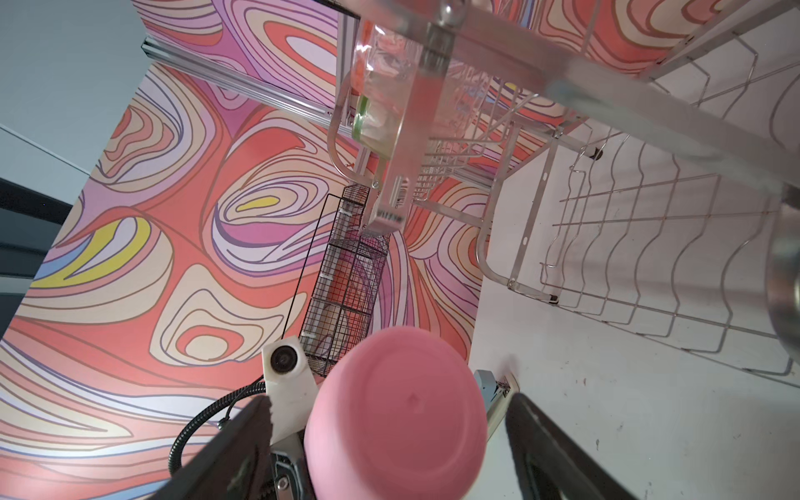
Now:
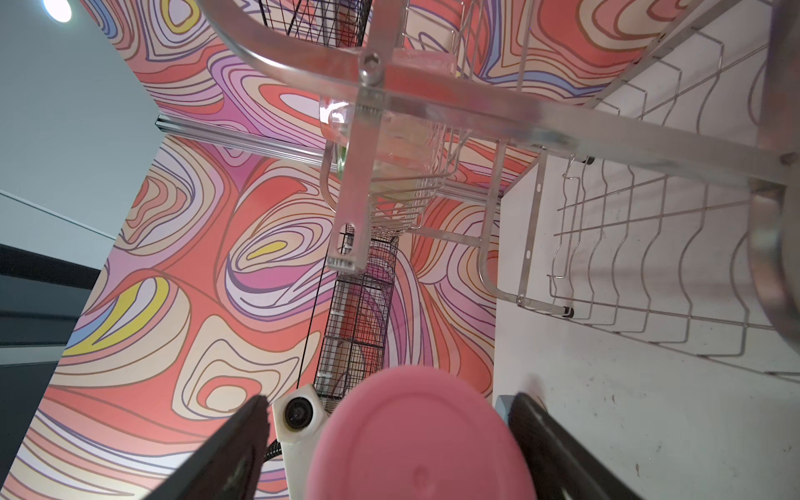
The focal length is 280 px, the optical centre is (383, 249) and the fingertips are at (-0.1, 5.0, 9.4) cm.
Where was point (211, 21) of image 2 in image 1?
out of view
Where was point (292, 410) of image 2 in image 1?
[279, 356]
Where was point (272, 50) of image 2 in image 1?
out of view
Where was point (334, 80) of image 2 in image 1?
[409, 13]
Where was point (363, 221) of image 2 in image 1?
[415, 178]
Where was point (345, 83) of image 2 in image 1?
[420, 19]
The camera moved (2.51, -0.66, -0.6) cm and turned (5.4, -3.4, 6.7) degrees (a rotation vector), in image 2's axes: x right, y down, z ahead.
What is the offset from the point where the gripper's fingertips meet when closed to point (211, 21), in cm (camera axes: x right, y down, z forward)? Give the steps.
Same point in image 1: out of view, so can't triangulate
Depth ~ 10.6 cm
Right of the camera ~ -6.5 cm
Down from the camera ~ -8.1 cm
Offset = (right, down, depth) - fingertips = (-6.5, -8.1, 10.6) - (-0.1, 5.0, 9.4) = (-6.4, -13.1, 1.2) cm
Between the fingers? no
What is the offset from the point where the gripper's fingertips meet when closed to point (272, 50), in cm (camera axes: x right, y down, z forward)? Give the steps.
Same point in image 1: out of view, so can't triangulate
Depth ~ 10.5 cm
Right of the camera ~ -4.2 cm
Down from the camera ~ -7.0 cm
Offset = (right, down, depth) - fingertips = (-4.2, -7.0, 10.5) - (-0.1, 5.0, 9.4) = (-4.1, -12.0, 1.1) cm
Between the fingers? no
